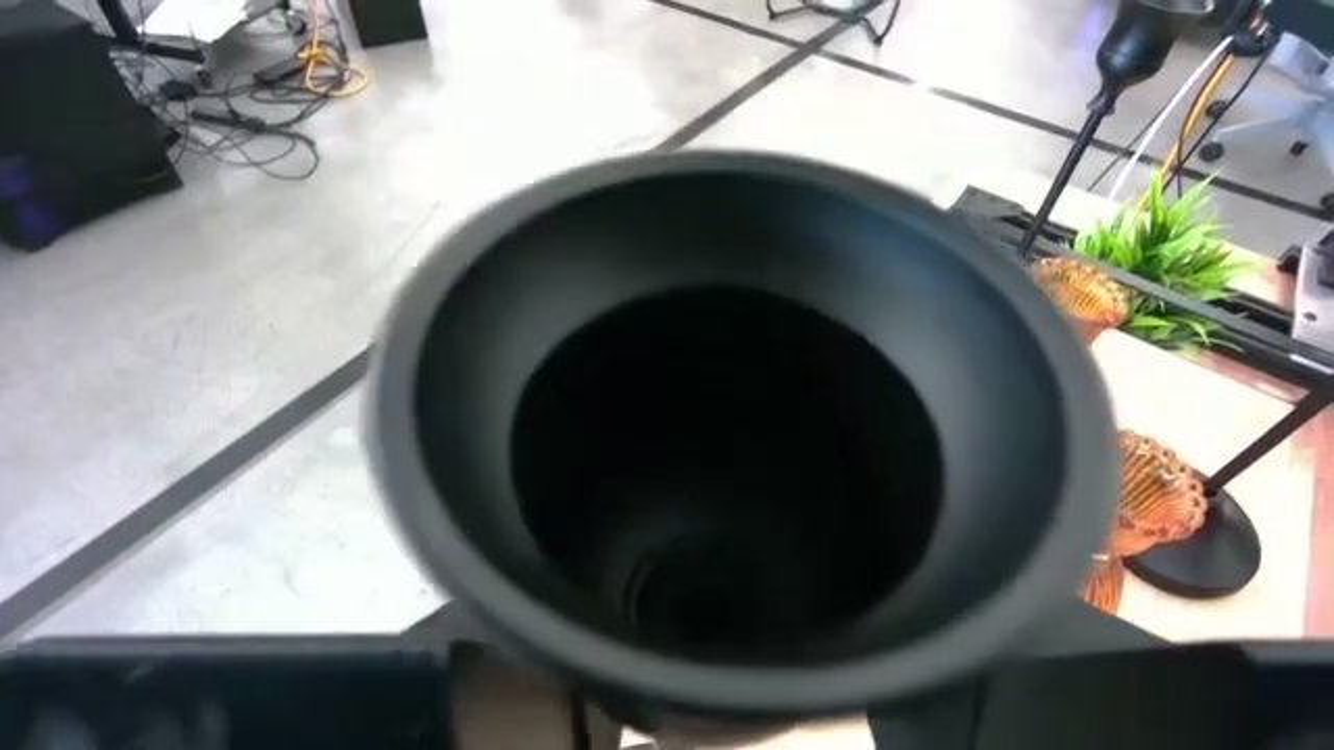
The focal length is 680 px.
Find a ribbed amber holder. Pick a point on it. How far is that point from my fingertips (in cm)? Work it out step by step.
Where the fingertips would meet: pixel (735, 499), depth: about 11.0 cm
Ribbed amber holder: pixel (1091, 298), depth: about 25.3 cm
Forward = object depth - fingertip depth = 25.3 - 11.0 = 14.3 cm
Right of the fingertips: about 14.8 cm
Down from the fingertips: about -5.0 cm
Total distance = sqrt(forward^2 + right^2 + down^2) = sqrt(14.3^2 + 14.8^2 + (-5.0)^2) = 21.2 cm
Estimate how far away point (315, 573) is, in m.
1.272
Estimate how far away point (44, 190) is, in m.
1.771
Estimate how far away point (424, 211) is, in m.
1.986
